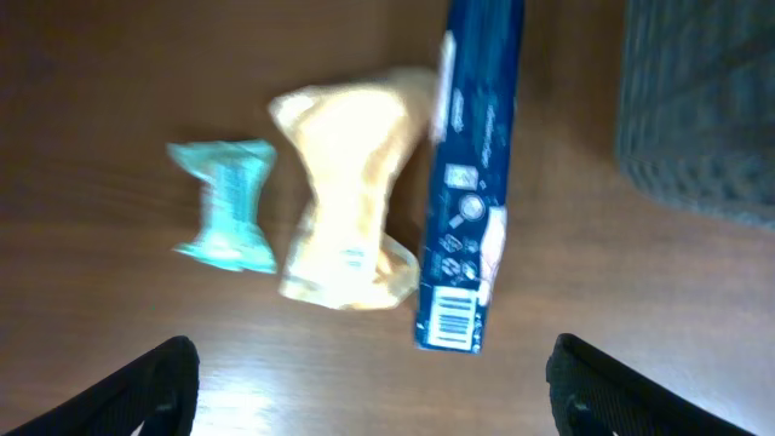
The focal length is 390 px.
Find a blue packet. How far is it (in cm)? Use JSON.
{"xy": [230, 165], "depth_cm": 34.3}
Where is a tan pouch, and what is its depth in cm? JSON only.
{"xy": [354, 125], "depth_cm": 33.7}
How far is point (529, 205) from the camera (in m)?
0.350
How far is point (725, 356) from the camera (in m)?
0.334
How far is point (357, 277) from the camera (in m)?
0.348
